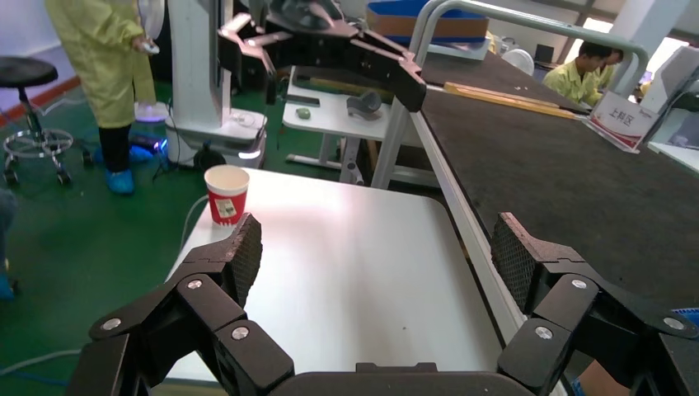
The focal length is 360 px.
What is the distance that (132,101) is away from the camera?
195.4cm

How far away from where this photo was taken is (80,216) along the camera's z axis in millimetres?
1872

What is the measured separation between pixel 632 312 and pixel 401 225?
2.562ft

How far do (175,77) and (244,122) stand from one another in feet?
1.665

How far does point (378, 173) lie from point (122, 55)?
4.865 feet

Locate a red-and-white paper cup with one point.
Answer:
(226, 192)

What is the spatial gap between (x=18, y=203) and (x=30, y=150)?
458 millimetres

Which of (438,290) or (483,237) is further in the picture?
(438,290)

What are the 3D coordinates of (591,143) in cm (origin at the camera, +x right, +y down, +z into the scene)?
(59.9, -14.7, 89.1)

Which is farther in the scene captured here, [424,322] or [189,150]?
[189,150]

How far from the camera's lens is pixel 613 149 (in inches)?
34.52

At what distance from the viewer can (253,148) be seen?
242.6 centimetres

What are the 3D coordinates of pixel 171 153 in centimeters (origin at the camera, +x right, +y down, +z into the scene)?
(-117.5, -31.9, 233.7)

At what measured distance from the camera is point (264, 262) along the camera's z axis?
0.704m

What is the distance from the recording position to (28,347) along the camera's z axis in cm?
128.7

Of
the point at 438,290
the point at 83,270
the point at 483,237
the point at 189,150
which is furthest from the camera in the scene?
the point at 189,150

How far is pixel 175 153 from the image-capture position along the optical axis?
2.338m

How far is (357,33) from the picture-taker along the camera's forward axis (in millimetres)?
307
